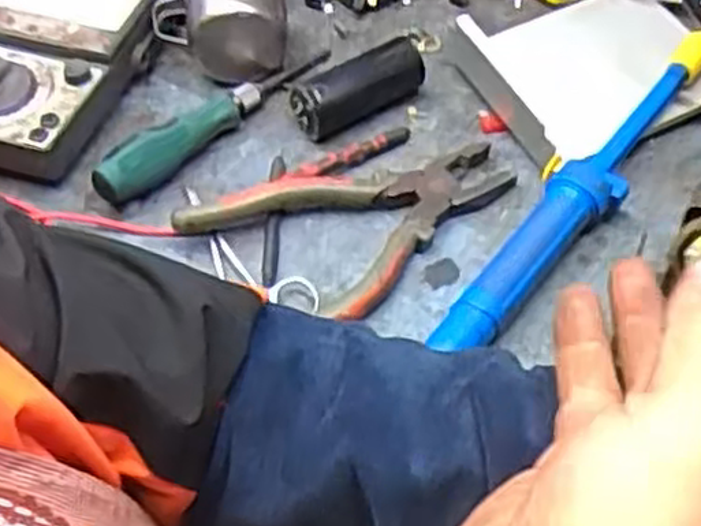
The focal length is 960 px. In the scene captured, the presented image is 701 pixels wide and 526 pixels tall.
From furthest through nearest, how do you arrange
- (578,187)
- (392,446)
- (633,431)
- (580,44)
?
1. (580,44)
2. (578,187)
3. (392,446)
4. (633,431)

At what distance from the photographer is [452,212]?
0.560 meters

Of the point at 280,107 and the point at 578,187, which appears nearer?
the point at 578,187

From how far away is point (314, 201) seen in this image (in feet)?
1.844

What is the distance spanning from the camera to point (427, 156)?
592 millimetres

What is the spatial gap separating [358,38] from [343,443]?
39.8 cm

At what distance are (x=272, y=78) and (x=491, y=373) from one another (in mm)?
341

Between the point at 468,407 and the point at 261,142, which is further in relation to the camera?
the point at 261,142

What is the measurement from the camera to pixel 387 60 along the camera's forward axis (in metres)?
0.622

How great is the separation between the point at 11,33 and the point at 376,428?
1.328 ft

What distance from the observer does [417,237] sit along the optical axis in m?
0.537

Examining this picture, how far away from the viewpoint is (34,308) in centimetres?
31.6

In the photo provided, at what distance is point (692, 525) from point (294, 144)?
43.0 cm

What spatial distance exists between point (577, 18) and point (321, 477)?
1.500 ft

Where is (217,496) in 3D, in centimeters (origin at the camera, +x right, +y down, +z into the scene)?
(-5.1, 9.0, 37.4)

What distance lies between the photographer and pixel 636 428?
22.3 cm

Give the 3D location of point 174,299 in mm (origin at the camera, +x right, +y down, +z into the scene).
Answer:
(-67, 14, 366)

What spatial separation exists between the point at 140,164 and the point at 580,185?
253mm

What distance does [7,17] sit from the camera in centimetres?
60.9

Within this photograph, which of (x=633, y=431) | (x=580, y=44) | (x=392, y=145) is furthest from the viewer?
(x=580, y=44)

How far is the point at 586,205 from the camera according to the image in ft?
1.743

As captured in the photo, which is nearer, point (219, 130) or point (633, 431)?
point (633, 431)

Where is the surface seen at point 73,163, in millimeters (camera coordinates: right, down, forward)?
(-173, -62, 600)
